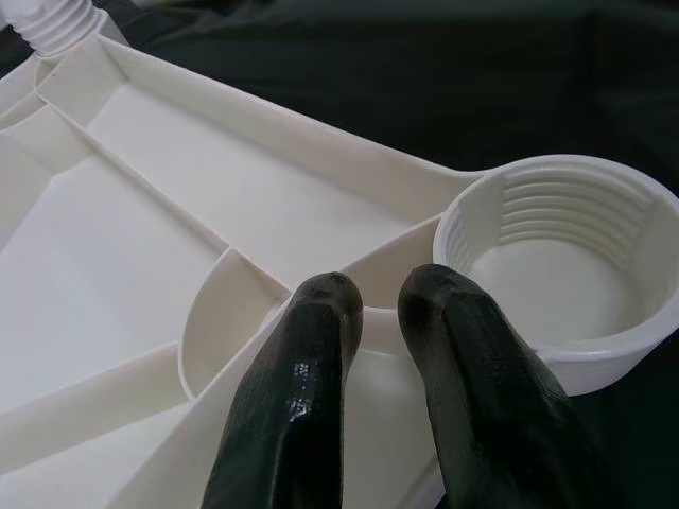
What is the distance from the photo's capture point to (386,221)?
0.159m

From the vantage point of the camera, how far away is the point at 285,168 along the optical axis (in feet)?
0.647

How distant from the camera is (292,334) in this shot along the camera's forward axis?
7.0cm

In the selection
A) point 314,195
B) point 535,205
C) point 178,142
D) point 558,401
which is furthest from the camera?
point 178,142

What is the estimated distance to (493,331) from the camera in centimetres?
6.8

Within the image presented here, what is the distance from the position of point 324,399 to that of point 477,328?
2.7cm

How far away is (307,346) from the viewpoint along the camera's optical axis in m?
0.067

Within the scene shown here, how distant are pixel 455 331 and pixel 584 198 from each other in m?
0.072

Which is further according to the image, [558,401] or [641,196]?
[641,196]

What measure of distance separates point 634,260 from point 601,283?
1.0 centimetres

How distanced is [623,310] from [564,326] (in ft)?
0.050

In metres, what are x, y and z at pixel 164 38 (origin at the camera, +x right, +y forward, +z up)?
(-0.122, 0.288, 0.147)

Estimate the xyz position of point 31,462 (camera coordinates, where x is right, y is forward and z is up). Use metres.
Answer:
(-0.111, 0.150, -0.074)

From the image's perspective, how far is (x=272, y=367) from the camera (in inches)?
2.57

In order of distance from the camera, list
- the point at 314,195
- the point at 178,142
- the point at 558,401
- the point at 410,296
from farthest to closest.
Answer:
the point at 178,142, the point at 314,195, the point at 410,296, the point at 558,401

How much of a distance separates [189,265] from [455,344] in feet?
0.460

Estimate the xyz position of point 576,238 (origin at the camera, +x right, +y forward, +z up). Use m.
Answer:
(0.067, 0.123, 0.005)

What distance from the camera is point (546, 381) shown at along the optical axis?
0.203 ft

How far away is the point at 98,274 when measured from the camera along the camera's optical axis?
0.197 meters

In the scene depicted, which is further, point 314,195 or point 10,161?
point 10,161

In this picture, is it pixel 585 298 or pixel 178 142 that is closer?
pixel 585 298

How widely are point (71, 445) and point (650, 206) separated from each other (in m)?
0.194

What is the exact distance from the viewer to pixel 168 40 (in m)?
0.285
